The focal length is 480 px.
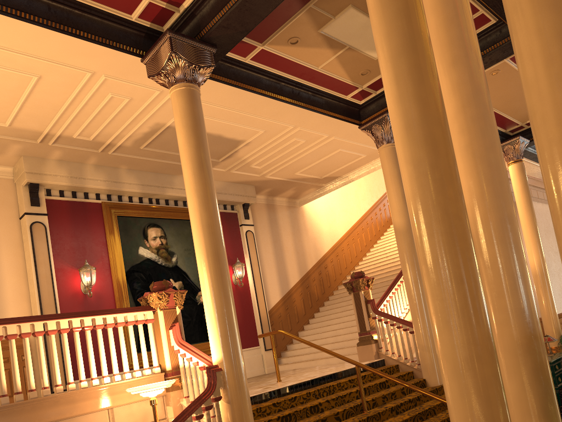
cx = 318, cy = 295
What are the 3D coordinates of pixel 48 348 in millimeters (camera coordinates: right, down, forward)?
(-4759, 916, 8415)

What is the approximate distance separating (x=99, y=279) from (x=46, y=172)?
2.14m

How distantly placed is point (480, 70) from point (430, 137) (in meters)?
1.14

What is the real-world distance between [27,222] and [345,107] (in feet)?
19.9

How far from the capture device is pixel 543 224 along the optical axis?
60.7 ft

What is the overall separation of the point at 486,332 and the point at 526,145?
10.2m

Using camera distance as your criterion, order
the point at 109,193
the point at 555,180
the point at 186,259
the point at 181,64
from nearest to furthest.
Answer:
the point at 555,180 < the point at 181,64 < the point at 109,193 < the point at 186,259

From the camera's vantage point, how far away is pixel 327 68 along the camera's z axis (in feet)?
24.2

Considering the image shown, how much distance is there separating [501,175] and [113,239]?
27.1ft

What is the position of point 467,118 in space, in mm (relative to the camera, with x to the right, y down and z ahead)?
(1093, -1321, 3551)

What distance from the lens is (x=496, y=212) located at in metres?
3.47

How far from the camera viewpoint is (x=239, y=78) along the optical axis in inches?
269

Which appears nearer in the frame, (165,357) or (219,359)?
(219,359)

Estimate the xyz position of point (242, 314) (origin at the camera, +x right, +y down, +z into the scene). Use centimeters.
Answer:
(-186, 44, 1175)

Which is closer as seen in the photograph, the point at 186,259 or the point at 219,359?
the point at 219,359

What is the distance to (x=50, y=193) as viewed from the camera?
906 centimetres

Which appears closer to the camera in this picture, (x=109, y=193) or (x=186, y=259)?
(x=109, y=193)

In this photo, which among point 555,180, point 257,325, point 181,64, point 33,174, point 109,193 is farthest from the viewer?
point 257,325

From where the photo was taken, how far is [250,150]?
10085 millimetres

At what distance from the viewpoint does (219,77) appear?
6.61 meters

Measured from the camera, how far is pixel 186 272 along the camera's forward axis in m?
10.8

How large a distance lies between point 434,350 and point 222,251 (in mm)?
4571

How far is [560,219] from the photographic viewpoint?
7.94 ft
